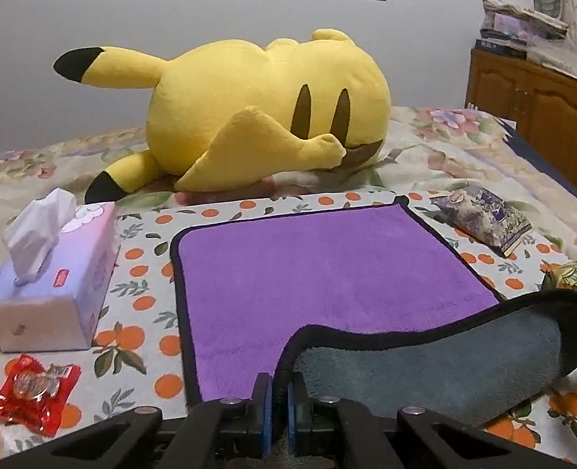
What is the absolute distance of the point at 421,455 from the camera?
71 mm

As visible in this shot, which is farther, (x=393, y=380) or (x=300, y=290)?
(x=300, y=290)

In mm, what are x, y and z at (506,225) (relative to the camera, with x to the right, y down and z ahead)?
(277, -20, 442)

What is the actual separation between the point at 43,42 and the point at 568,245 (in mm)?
1761

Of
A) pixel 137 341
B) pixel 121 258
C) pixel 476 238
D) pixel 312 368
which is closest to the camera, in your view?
pixel 312 368

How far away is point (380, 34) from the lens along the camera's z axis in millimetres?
1556

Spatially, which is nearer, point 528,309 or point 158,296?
point 528,309

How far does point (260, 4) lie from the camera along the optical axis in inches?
54.51

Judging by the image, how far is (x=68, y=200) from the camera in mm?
325

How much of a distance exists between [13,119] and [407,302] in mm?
1701

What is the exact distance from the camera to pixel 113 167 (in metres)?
0.550

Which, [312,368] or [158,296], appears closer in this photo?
[312,368]

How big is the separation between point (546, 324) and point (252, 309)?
0.231m

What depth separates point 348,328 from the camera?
29.7 centimetres

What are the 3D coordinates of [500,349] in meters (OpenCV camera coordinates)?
(0.138, 0.070, 0.217)

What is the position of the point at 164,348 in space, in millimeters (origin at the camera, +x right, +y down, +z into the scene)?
(-95, 85, 274)

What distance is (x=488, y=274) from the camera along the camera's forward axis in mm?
382

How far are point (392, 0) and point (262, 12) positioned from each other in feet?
1.925

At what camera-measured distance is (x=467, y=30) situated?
1606mm

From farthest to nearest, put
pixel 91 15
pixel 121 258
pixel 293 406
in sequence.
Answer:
pixel 91 15, pixel 121 258, pixel 293 406

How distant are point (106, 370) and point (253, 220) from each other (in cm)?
24.4

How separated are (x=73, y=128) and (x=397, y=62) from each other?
4.763 feet

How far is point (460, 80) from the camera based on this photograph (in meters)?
1.742
